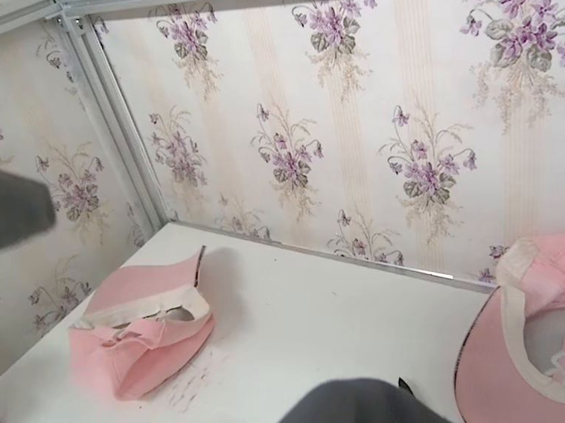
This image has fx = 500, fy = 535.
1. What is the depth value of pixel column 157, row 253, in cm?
87.6 cm
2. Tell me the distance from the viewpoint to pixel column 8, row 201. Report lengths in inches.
6.1 in
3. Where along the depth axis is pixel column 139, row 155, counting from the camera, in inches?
35.9 in
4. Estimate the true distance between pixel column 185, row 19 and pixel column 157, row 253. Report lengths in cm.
37.1 cm
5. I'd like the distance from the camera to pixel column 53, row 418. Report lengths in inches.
25.2 in
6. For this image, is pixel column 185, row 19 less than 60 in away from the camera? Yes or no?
Yes
